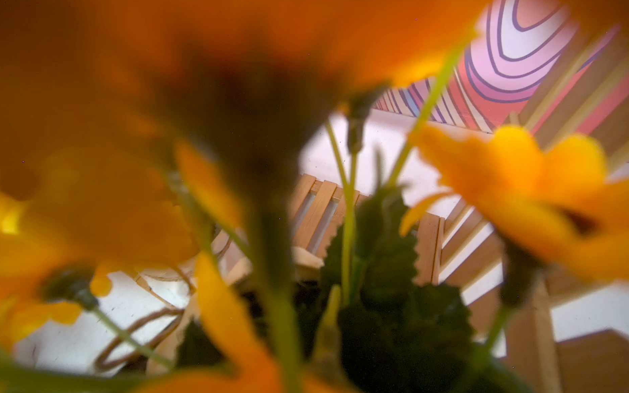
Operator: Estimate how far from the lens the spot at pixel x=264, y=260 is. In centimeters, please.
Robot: I'd say 5.5 cm.
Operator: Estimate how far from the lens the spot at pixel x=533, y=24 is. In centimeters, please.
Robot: I'd say 34.5 cm.
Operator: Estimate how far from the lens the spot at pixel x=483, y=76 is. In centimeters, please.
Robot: I'd say 39.9 cm.
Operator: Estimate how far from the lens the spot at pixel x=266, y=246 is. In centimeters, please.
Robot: I'd say 5.4 cm.
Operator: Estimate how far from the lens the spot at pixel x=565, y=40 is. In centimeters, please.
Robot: I'd say 34.3 cm.
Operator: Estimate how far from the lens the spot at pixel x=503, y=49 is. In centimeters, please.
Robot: I'd say 37.2 cm.
